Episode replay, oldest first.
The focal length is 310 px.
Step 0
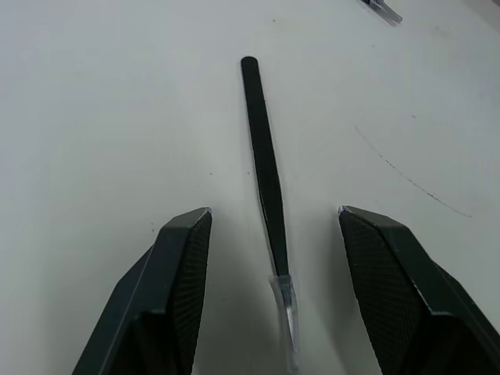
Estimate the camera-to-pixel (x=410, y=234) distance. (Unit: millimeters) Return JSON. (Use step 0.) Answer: {"value_mm": 71}
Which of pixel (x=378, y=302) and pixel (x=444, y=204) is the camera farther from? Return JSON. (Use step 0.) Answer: {"value": "pixel (x=444, y=204)"}
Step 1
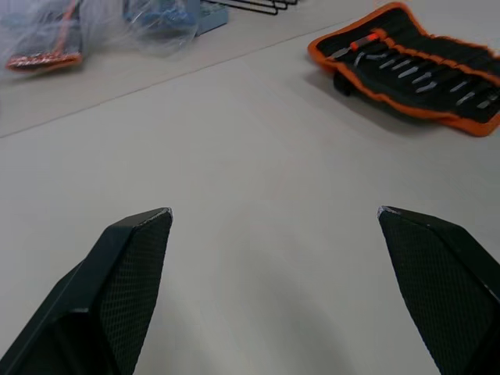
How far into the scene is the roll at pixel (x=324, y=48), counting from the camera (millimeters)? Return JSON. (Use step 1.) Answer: {"value_mm": 352}
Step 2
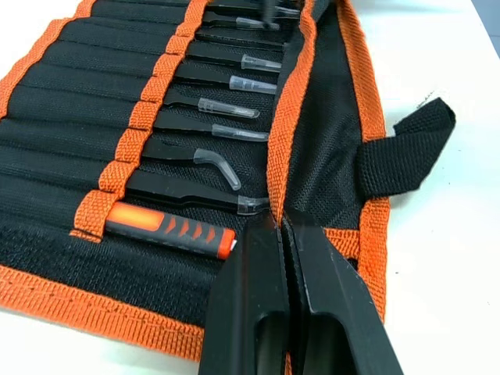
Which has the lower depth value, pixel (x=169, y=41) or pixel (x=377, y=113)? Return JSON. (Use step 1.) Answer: {"value": "pixel (x=377, y=113)"}
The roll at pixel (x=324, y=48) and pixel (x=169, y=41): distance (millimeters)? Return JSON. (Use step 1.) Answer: {"value_mm": 192}
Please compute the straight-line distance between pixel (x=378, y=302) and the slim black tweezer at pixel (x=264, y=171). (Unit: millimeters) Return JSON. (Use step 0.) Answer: {"value_mm": 56}
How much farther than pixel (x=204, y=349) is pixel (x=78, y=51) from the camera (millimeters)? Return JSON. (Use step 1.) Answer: {"value_mm": 212}
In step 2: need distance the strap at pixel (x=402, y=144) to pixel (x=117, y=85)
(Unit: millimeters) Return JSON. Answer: {"value_mm": 121}
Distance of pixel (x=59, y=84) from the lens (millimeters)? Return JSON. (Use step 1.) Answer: {"value_mm": 351}
